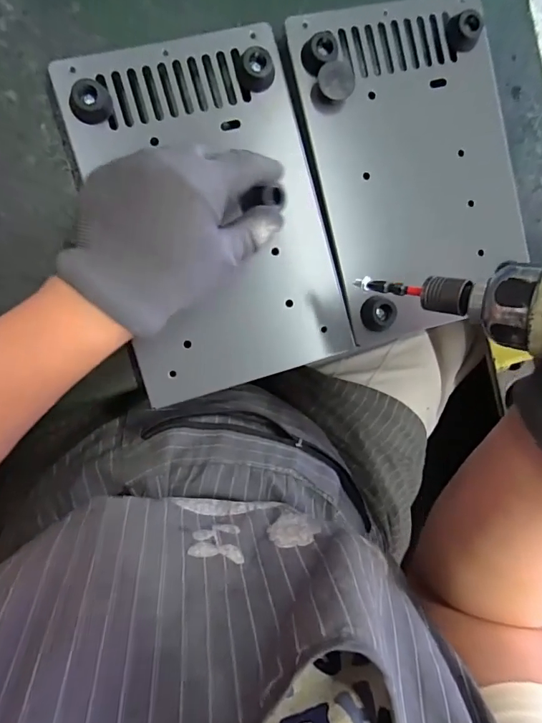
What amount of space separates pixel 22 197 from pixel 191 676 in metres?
0.293

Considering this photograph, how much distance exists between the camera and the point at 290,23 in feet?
0.972

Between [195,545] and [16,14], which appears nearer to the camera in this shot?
[195,545]

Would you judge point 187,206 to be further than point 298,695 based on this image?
Yes

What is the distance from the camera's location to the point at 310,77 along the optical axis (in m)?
0.300

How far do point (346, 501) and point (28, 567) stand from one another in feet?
0.805

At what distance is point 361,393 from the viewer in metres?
0.492

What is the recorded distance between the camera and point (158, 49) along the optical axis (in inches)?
11.19

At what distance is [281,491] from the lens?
0.342 m

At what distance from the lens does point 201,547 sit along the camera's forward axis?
24.9 centimetres

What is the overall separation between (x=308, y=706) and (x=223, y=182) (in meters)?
0.245

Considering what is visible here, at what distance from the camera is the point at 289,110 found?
30.0 cm

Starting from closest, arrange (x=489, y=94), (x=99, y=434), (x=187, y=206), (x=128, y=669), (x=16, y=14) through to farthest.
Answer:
(x=128, y=669)
(x=187, y=206)
(x=16, y=14)
(x=489, y=94)
(x=99, y=434)

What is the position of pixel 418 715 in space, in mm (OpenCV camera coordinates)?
(64, 153, 197)

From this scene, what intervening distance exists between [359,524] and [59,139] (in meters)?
0.367

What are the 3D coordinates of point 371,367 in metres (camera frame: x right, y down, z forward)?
(0.115, 0.007, 0.508)

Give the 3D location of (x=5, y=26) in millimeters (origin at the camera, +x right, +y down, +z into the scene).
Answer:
(-172, -216, 279)

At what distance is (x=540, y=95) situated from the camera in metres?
0.349

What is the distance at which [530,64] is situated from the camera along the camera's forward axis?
346mm

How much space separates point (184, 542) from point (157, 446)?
108mm

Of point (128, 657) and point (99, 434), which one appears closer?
point (128, 657)

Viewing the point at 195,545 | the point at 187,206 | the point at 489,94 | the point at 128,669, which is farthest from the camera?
the point at 489,94

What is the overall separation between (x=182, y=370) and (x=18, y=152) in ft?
0.589
